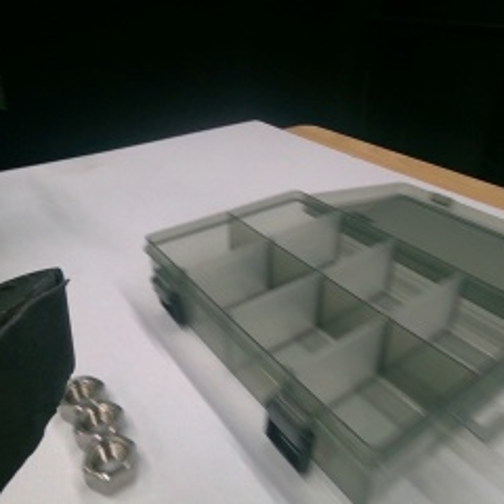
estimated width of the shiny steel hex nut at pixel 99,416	2 cm.
